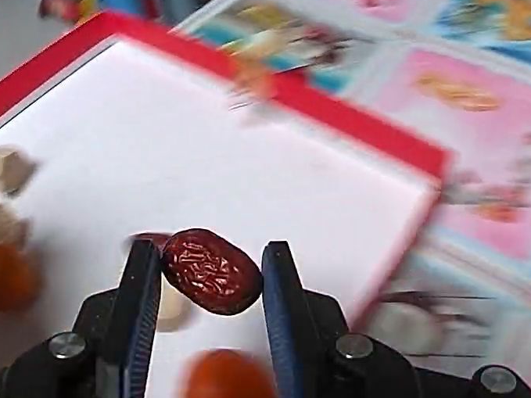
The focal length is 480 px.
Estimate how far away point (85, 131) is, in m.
0.292
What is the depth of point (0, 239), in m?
0.215
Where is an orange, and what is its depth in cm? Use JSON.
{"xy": [5, 283], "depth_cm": 19.4}
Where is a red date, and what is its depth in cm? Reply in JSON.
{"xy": [205, 265], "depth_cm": 11.7}
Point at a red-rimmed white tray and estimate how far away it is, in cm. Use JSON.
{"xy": [135, 134], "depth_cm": 28.2}
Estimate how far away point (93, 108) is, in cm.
30.8
